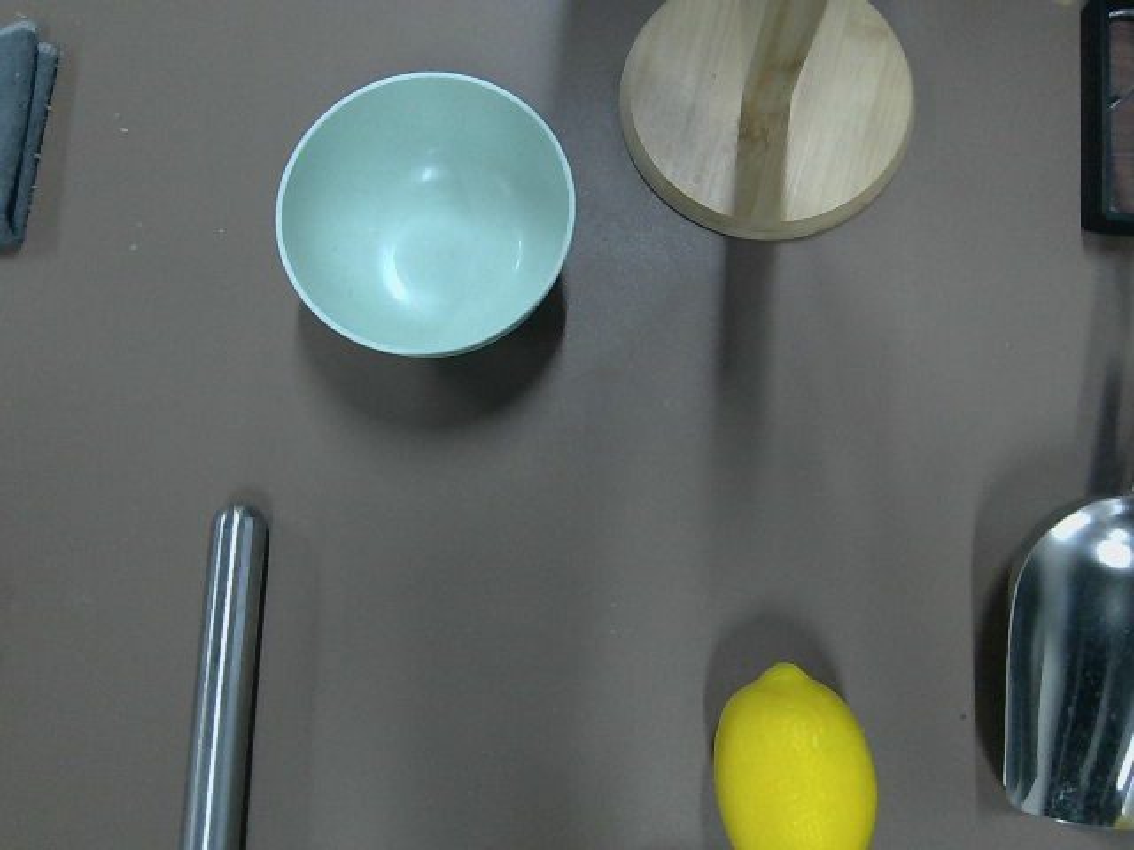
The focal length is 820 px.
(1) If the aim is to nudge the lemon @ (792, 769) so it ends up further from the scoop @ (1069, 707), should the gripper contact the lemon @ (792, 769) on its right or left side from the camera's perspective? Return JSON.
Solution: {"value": "right"}
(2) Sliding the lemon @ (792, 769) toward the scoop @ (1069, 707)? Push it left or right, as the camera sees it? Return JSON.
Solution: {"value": "right"}
